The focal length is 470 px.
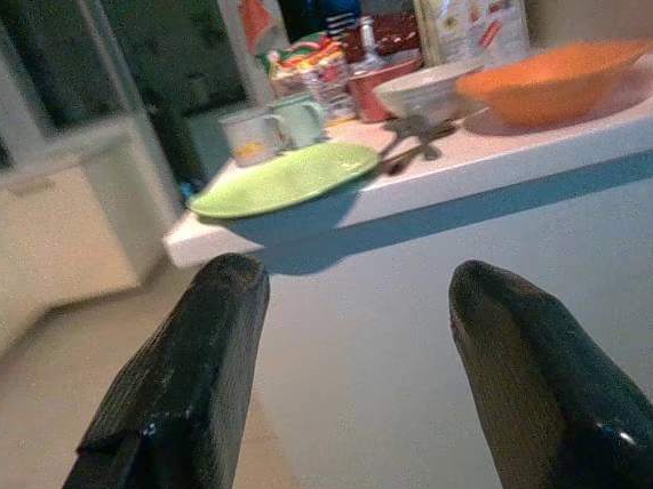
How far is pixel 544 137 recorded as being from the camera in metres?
0.464

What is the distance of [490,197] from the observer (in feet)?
1.587

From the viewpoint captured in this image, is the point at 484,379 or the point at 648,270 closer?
the point at 484,379

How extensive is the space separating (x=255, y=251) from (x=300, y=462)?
1.093 feet

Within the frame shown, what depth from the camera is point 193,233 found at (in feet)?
1.615

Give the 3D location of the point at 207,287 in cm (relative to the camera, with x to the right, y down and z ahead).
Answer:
(-2.1, 0.7, 8.1)

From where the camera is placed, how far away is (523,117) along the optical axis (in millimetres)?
492

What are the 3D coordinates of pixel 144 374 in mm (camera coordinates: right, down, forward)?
(-25, 18, 64)

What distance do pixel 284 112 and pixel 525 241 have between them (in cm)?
40.9

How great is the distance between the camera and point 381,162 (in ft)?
1.732

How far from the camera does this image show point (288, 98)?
2.482ft

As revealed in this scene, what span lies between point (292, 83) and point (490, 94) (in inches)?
17.30

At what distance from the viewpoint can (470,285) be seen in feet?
0.303

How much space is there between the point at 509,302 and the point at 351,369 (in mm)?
526

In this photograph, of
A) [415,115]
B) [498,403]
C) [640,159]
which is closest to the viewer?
[498,403]

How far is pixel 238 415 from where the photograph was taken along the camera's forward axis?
8.0cm

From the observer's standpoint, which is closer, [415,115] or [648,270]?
[648,270]

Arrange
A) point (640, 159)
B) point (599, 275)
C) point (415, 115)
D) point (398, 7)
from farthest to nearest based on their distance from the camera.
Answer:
1. point (398, 7)
2. point (415, 115)
3. point (599, 275)
4. point (640, 159)

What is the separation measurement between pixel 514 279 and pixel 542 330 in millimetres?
17

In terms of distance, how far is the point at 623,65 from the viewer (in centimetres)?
43.2

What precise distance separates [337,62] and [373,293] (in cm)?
47.4

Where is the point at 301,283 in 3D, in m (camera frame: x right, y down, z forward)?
(-0.028, 0.045, 0.531)

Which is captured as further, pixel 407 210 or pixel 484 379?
pixel 407 210
